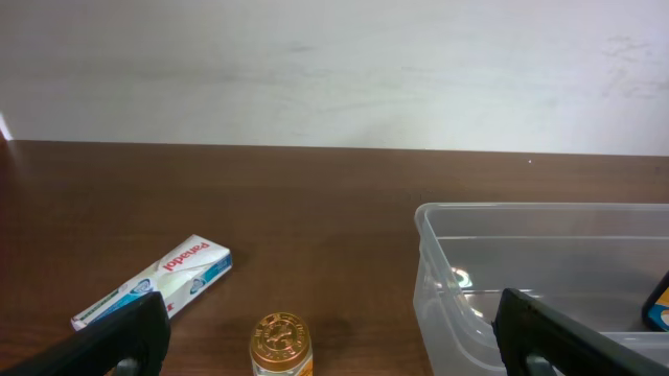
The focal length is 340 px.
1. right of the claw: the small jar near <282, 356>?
No
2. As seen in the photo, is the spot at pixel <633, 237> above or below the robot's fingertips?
In the photo, the spot at pixel <633, 237> is above the robot's fingertips.
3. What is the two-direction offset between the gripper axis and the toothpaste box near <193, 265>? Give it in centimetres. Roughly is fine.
It's 13 cm to the left and 13 cm down.
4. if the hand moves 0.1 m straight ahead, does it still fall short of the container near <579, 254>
Yes
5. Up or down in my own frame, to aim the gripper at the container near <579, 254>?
In the gripper's own frame, the vertical direction toward the container near <579, 254> is down.
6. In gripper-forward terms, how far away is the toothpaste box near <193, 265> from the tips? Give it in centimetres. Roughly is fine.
Around 18 cm forward.
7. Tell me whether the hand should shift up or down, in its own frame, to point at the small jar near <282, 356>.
In the gripper's frame, pointing straight at the small jar near <282, 356> requires the gripper to move down.
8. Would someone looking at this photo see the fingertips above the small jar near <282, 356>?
Yes.
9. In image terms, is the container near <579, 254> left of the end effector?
No
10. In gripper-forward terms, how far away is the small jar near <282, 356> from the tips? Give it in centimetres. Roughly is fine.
7 cm in the pointing direction.
